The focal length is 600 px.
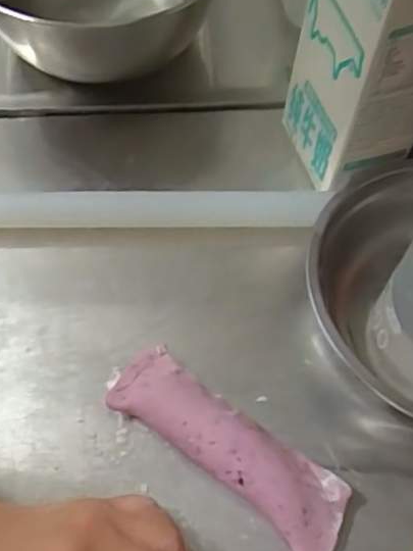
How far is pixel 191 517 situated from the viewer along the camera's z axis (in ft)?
1.136

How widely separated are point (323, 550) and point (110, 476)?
0.419 feet

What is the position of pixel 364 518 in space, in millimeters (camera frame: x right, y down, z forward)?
(93, 144, 360)

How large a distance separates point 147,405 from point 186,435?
3.0cm

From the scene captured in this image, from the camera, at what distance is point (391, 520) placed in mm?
359

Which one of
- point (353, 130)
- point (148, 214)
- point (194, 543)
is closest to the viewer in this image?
point (194, 543)

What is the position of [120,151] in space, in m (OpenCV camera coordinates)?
(-0.069, -0.100, 0.485)

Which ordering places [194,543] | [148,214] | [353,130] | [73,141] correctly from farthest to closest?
1. [73,141]
2. [148,214]
3. [353,130]
4. [194,543]

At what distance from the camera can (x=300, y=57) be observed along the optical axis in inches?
16.96

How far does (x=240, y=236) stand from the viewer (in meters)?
0.443

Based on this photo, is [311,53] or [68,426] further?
[311,53]

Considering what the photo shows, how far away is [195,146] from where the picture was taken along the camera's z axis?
498 millimetres

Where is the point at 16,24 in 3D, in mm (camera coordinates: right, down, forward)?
(-135, -177, 425)

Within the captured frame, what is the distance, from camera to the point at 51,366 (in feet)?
1.275

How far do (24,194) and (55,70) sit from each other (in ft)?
0.387

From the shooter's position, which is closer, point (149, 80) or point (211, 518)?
point (211, 518)

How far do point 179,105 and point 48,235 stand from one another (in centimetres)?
16.1

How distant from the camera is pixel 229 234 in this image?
0.443m

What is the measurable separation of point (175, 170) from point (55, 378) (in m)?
0.194

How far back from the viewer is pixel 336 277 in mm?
411

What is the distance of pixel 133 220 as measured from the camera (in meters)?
0.439

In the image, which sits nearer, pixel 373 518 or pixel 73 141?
pixel 373 518

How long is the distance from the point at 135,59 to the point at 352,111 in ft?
0.608
